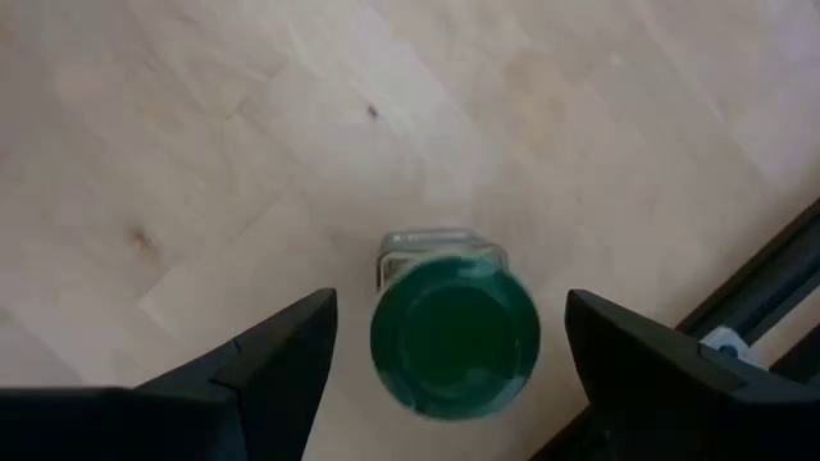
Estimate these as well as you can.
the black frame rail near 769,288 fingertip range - 0.194 meters
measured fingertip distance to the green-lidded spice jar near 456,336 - 0.011 meters
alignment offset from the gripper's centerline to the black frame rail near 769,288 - right by 0.168 meters; down by 0.043 meters
